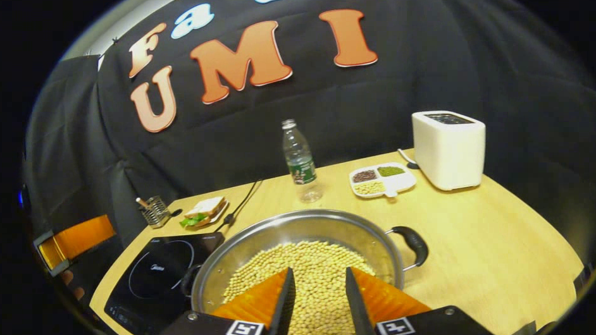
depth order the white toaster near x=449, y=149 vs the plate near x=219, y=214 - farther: plate
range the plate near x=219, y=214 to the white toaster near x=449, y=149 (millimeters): 583
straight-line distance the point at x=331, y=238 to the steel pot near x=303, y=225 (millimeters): 52
